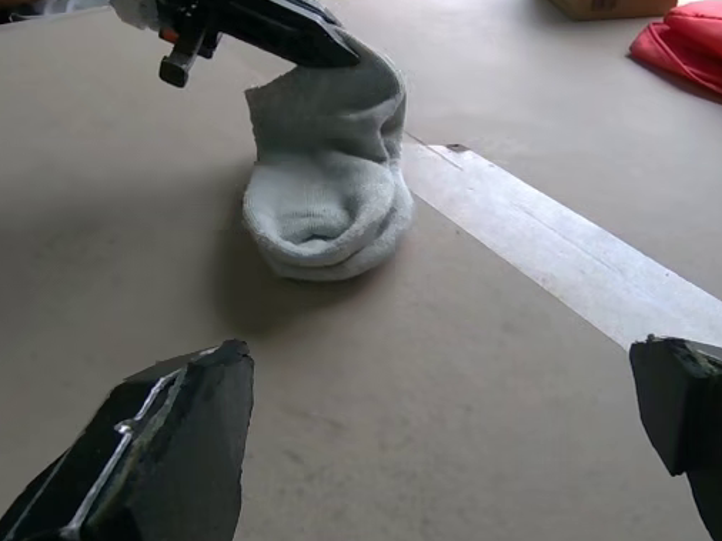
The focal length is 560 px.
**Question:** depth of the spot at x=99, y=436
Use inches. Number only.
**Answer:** 2.7

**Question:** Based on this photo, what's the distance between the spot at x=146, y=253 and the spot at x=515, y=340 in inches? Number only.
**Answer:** 7.4

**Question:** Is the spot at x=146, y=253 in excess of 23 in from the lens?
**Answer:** no

